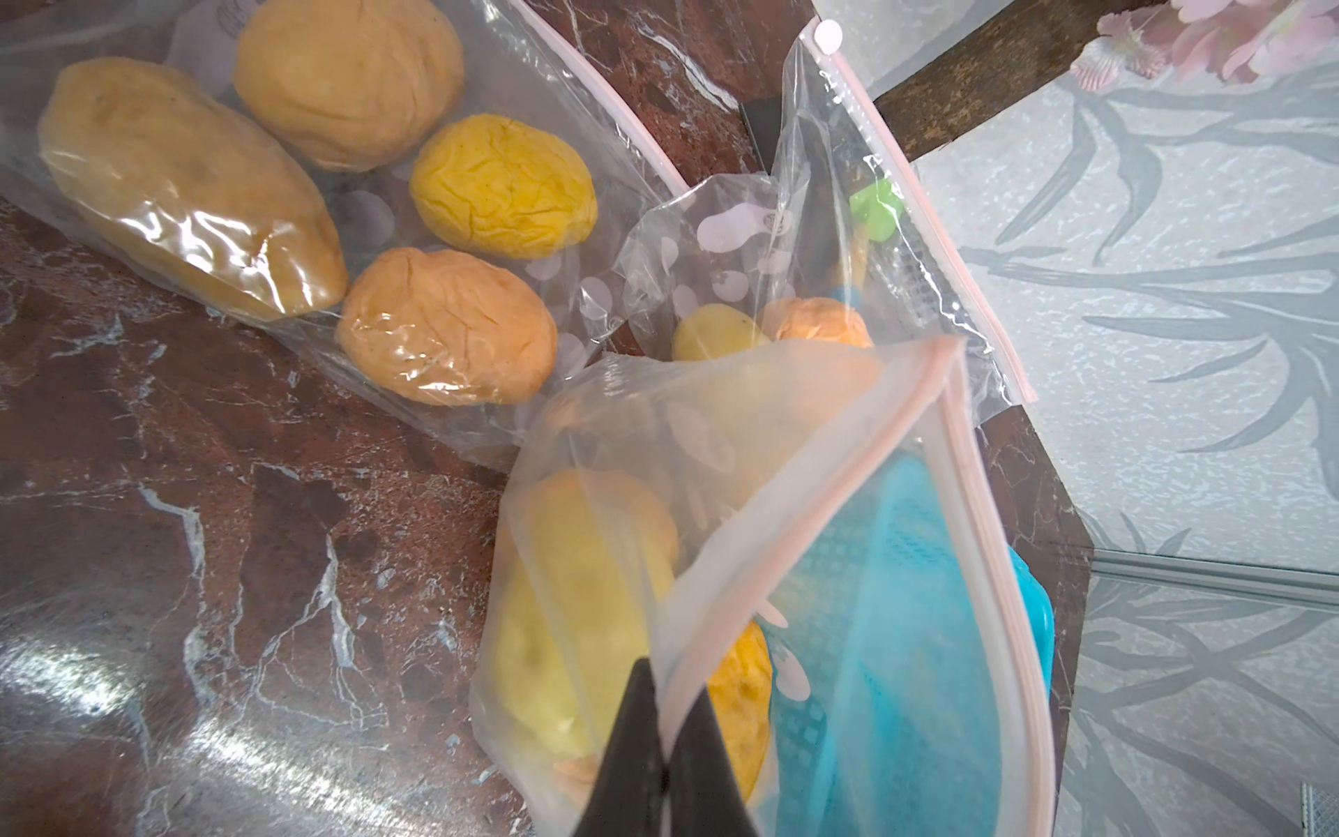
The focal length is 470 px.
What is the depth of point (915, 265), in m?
0.29
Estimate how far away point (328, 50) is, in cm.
17.2
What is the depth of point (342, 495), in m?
0.21
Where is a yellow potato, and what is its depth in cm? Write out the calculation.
Pixel: (188, 187)
Edges: (143, 266), (248, 120)
Apparent span = √((248 - 143)² + (266 - 120)²) = 180 px
Real span ≈ 5.8 cm
Depth = focal length × real span / apparent span = 470 × 5.8 / 180 = 15.1 cm
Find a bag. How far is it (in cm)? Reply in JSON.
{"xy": [248, 222], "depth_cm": 15.6}
